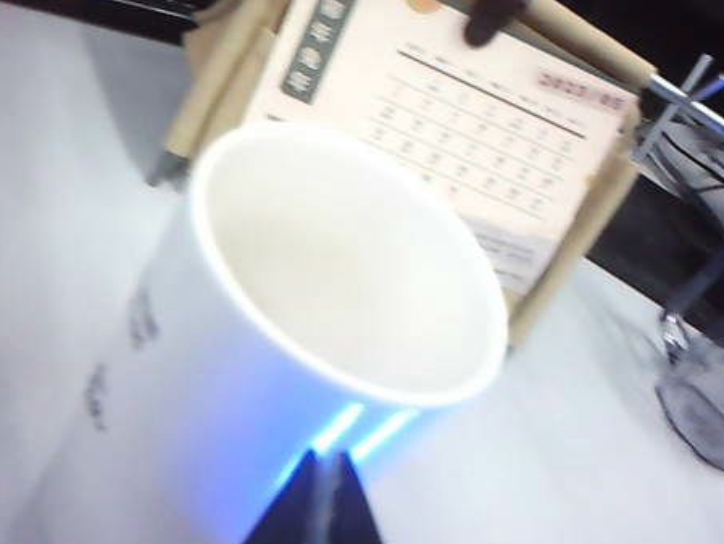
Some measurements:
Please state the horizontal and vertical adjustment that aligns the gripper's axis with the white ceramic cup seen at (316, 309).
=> Left: 1.7 centimeters / down: 6.7 centimeters
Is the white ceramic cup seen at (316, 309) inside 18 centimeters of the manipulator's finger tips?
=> Yes
